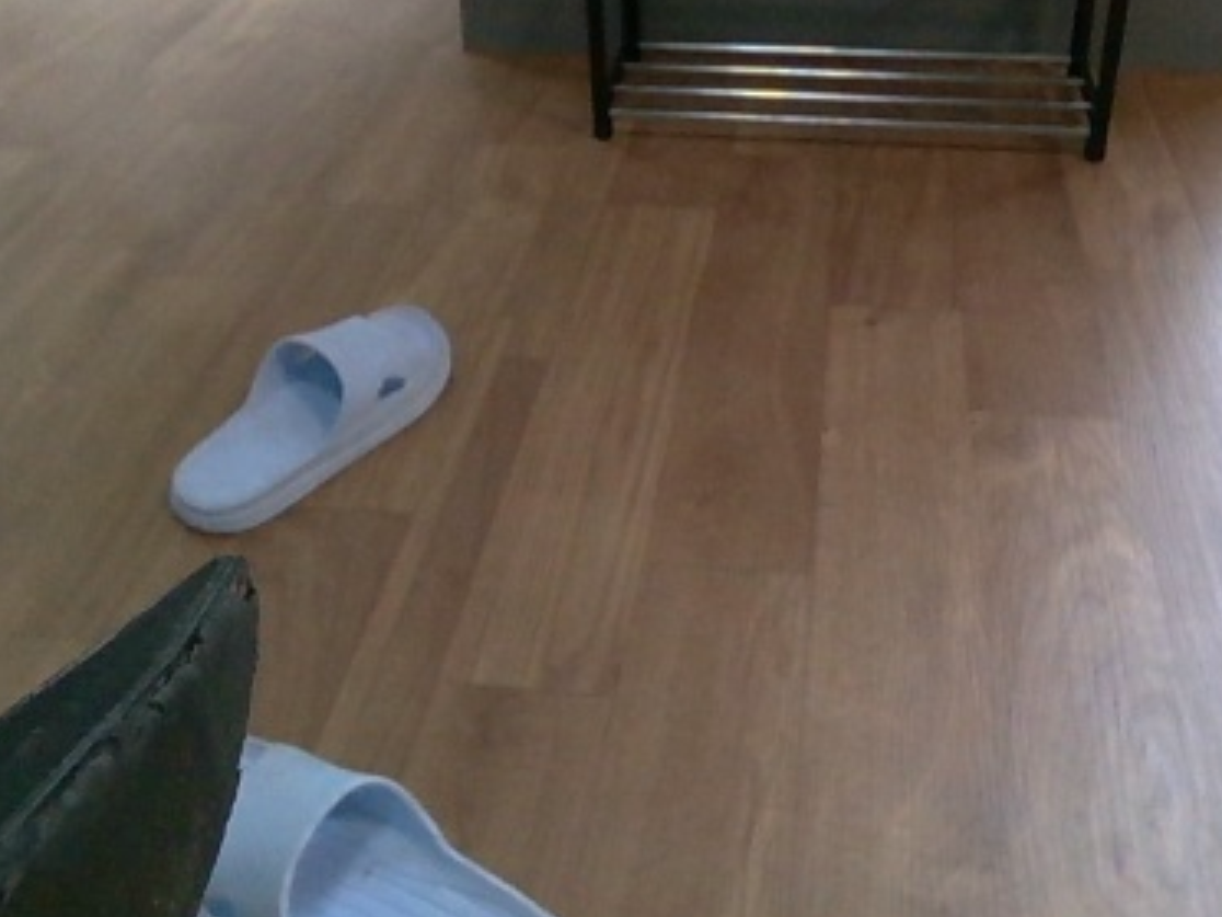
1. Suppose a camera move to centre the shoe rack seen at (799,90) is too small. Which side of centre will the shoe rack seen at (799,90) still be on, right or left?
Right
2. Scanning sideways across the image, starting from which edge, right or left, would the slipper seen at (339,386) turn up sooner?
Left
